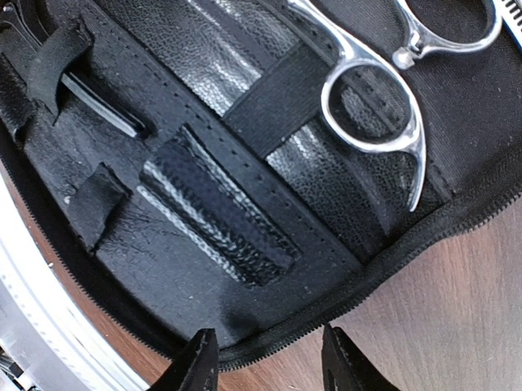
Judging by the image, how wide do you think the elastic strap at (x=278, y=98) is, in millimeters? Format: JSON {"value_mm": 17}
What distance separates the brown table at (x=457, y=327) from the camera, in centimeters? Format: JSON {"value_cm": 9}
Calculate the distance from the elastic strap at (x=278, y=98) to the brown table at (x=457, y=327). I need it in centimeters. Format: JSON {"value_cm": 12}
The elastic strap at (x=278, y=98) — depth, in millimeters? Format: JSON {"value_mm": 70}
